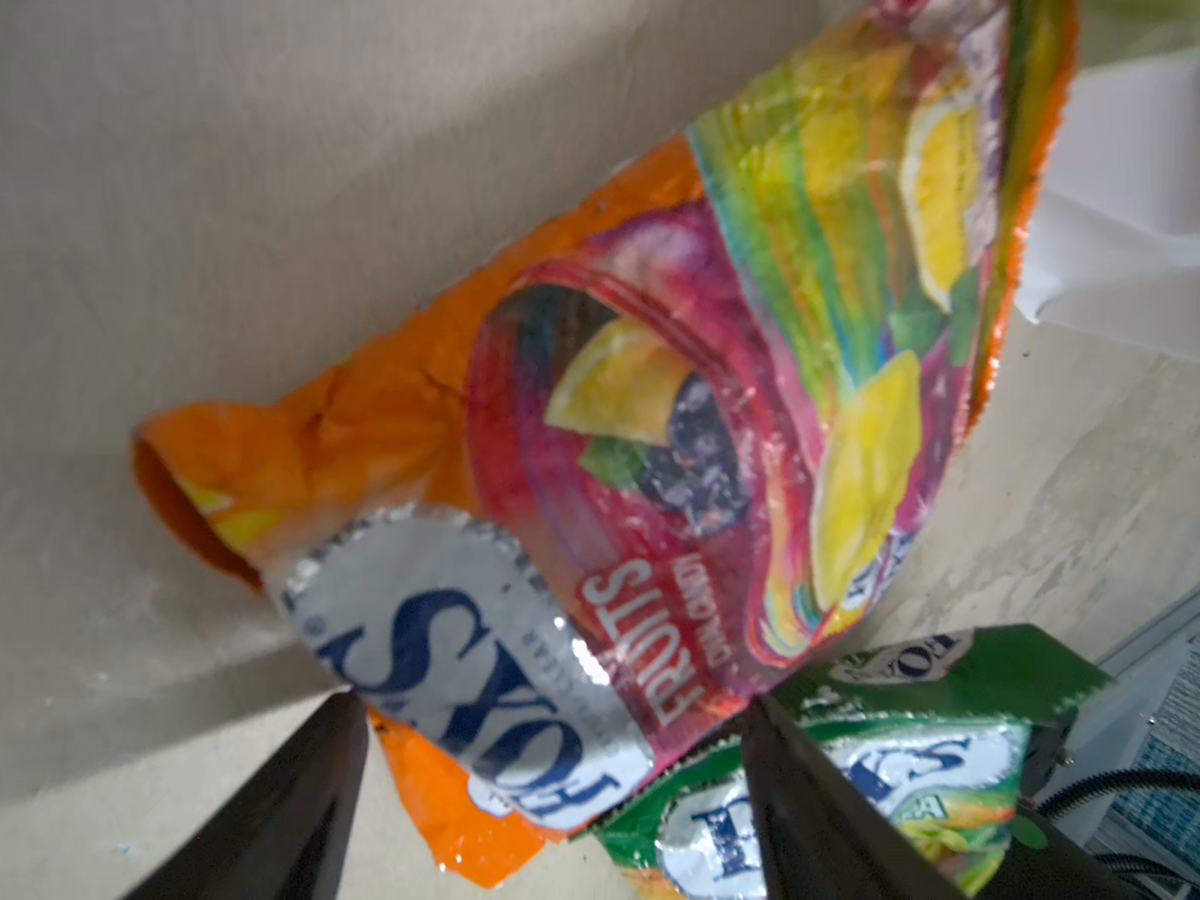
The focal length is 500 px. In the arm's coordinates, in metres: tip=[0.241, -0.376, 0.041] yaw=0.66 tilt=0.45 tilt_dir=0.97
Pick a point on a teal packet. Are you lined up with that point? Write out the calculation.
Teal packet: pixel (920, 714)
Going straight down, the gripper lands at: (555, 721)
Error right in the image ≈ 0.097 m
Error up in the image ≈ -0.028 m
Image right, in the arm's axes = (cos(yaw), sin(yaw)) = (cos(0.66), sin(0.66)) = (0.790, 0.613)
Image up, in the arm's axes = (-sin(yaw), cos(yaw)) = (-0.613, 0.790)
Move = error right · image right + error up · image up = 0.097 · (0.790, 0.613) + (-0.028) · (-0.613, 0.790) = (0.094, 0.037) m
New position = tip + move = (0.241, -0.376) + (0.094, 0.037) = (0.335, -0.339) m
Distance to move = √(0.094² + 0.037²) = 0.101 m
Lined up (within 0.02 m)? 0.101 ≥ 0.02, so no
